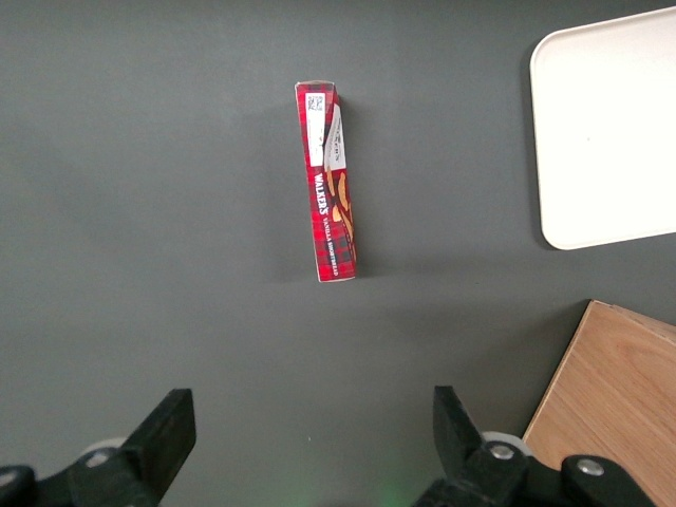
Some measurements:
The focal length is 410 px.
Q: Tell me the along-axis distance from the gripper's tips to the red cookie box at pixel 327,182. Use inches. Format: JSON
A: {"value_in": 11.6}
